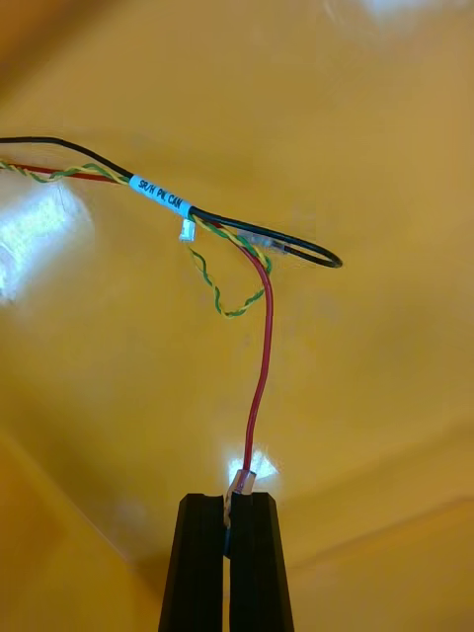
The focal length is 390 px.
**distance camera the surface at (x=456, y=169)
(Unit: cm) Return JSON.**
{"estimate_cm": 14.2}

**What distance is the surface at (x=369, y=335) from the camera at? (Unit: cm) Return JSON.**
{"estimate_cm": 16.5}

**What is the depth value of the surface at (x=394, y=306)? (Unit: cm) Return JSON.**
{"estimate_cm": 16.1}

**For this image, determine the depth of the surface at (x=135, y=109). (Unit: cm) Return JSON.**
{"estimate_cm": 14.1}

**Which has the larger distance to the camera, the surface at (x=447, y=339) or the surface at (x=327, y=62)? Return JSON.**
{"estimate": "surface at (x=447, y=339)"}

**Report the depth value at the surface at (x=23, y=225). (Unit: cm) Return JSON.**
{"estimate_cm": 15.7}

**Give an estimate of the distance between the surface at (x=135, y=109) and the surface at (x=327, y=62). (Unit: cm) Return JSON.**
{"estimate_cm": 6.9}

